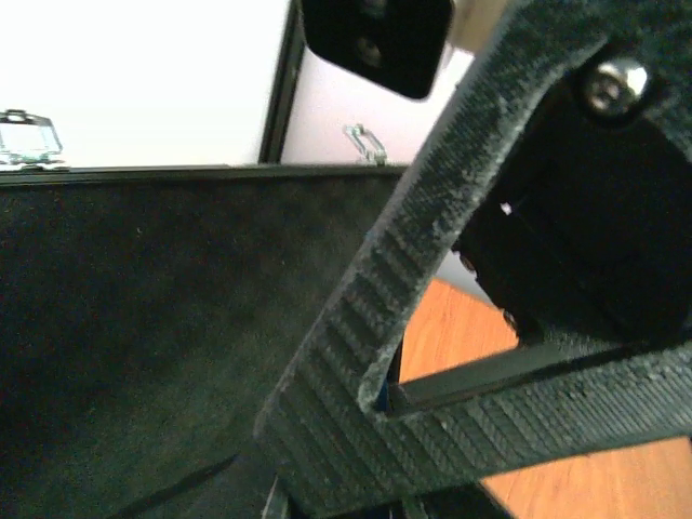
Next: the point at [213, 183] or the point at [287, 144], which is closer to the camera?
point at [213, 183]
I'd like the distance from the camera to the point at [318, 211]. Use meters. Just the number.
0.280
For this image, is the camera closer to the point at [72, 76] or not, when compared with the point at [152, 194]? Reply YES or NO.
NO.
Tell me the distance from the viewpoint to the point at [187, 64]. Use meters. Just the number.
0.486
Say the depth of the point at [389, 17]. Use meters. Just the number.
0.104
